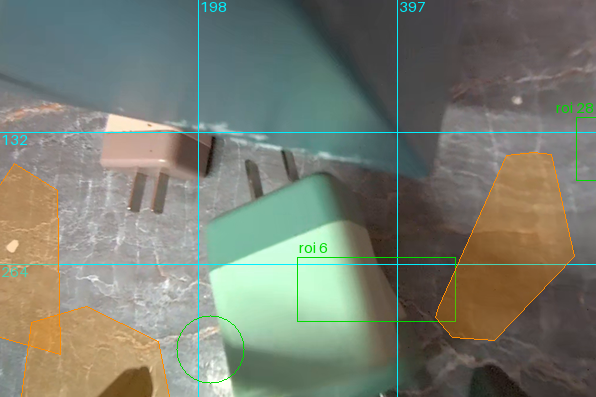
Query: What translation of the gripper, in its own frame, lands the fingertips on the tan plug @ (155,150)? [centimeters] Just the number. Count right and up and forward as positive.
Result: (-6.1, +2.2, +8.1)
